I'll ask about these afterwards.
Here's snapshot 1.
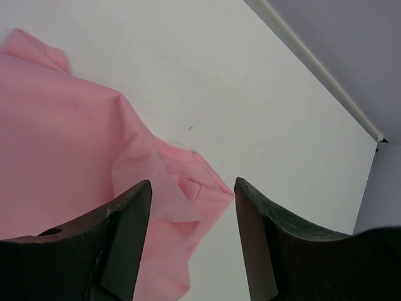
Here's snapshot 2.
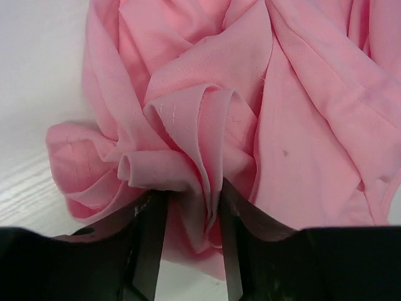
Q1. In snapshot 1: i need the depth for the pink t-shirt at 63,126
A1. The pink t-shirt at 63,126 is at a depth of 223 mm.

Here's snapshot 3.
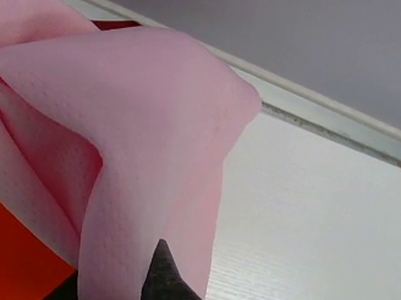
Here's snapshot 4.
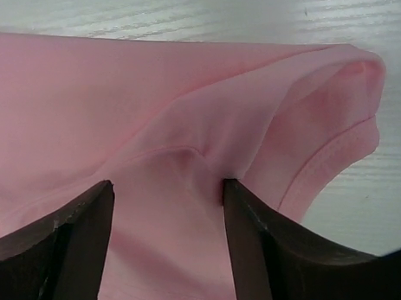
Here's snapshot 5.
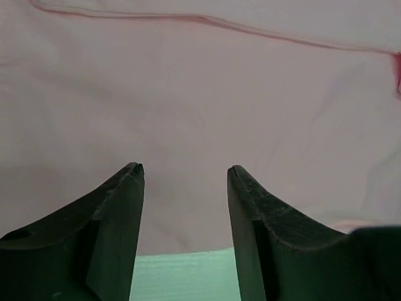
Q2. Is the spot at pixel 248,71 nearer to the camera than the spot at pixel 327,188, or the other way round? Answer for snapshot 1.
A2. Comparing how far the spot at pixel 327,188 and the spot at pixel 248,71 are from the camera, the nearer is the spot at pixel 248,71.

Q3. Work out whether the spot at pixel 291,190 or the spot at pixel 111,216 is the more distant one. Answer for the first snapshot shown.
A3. Depth comparison of the spot at pixel 291,190 and the spot at pixel 111,216: the farther is the spot at pixel 291,190.

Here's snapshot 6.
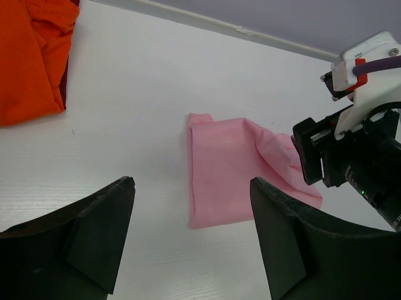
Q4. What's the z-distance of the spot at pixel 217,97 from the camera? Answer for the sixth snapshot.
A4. The depth of the spot at pixel 217,97 is 465 mm.

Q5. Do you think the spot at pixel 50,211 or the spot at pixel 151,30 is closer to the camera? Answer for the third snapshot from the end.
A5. Measured from the camera, the closer of the spot at pixel 50,211 and the spot at pixel 151,30 is the spot at pixel 151,30.

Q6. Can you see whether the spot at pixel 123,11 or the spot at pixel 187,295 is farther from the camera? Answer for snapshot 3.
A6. Looking at the spot at pixel 123,11 and the spot at pixel 187,295, the one further back is the spot at pixel 123,11.

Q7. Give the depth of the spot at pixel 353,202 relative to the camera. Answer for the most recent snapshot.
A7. From where the picture was taken, the spot at pixel 353,202 is about 530 mm away.

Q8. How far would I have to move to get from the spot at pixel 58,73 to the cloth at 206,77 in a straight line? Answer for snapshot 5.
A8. Taking depth into account, the spot at pixel 58,73 and the cloth at 206,77 are 106 mm apart.

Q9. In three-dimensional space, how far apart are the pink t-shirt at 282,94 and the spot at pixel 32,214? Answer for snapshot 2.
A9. The distance separating the pink t-shirt at 282,94 and the spot at pixel 32,214 is roughly 157 mm.

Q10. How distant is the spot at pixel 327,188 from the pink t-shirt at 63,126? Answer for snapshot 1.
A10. The pink t-shirt at 63,126 and the spot at pixel 327,188 are 436 mm apart.

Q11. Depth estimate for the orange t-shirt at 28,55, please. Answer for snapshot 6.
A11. Measured from the camera, the orange t-shirt at 28,55 is 308 mm away.

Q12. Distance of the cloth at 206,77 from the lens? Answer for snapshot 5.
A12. The z-distance from the camera to the cloth at 206,77 is 260 mm.

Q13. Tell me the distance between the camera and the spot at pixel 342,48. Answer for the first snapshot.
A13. The distance from the camera to the spot at pixel 342,48 is 392 mm.

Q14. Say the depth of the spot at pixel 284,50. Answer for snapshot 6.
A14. The spot at pixel 284,50 appears at a camera distance of 573 mm.

